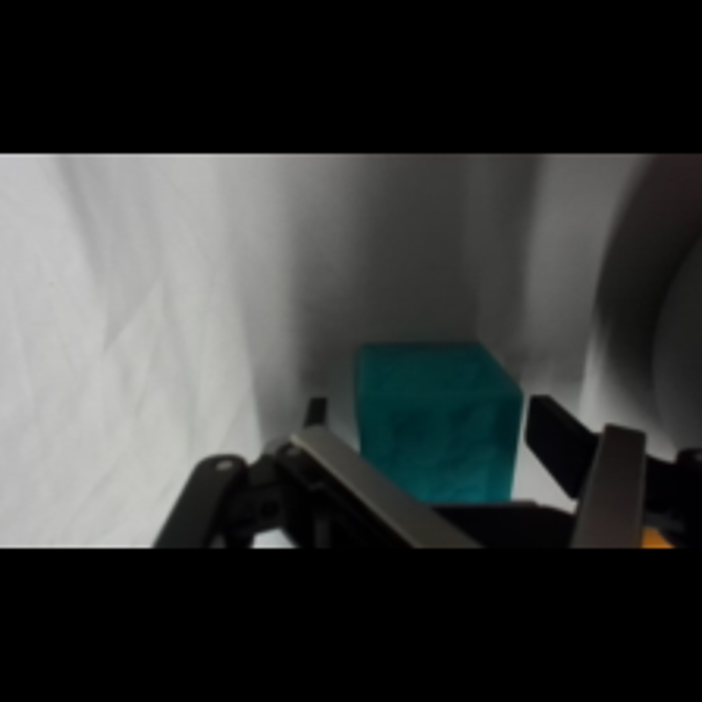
Say whether the spot at (x=587, y=170) sits closer to the lens than the spot at (x=117, y=371) does. True or false?
True.

Say whether the spot at (x=377, y=408) sits closer to the lens than the spot at (x=192, y=211) does. True or false?
True.

How far does the blue cube at pixel (x=437, y=421) sit from the spot at (x=424, y=383)?
Approx. 1.5 centimeters.

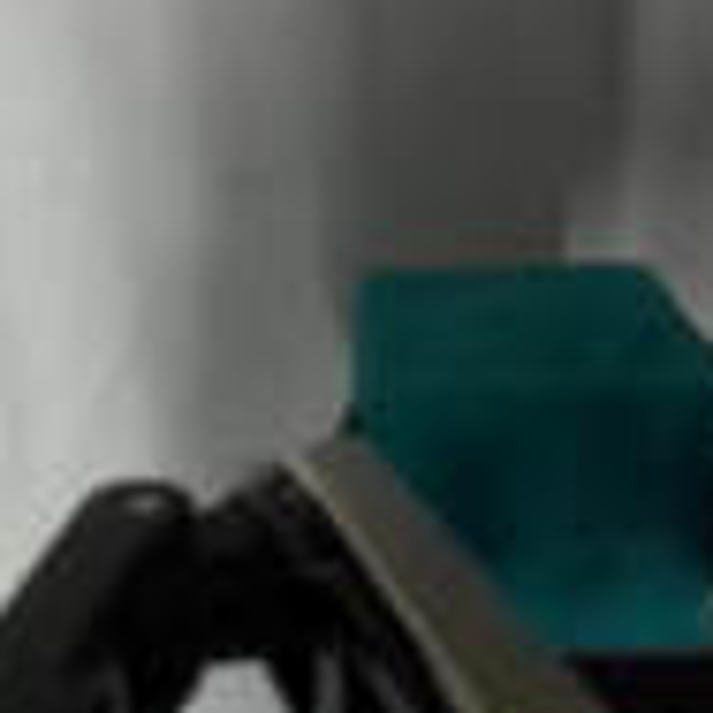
Say whether the spot at (x=178, y=269) sits closer to the lens than the cube at pixel (x=542, y=436) does. True or false?
False.

How far does the spot at (x=178, y=345) sit from the cube at pixel (x=542, y=436)?
Approx. 13.3 centimeters.

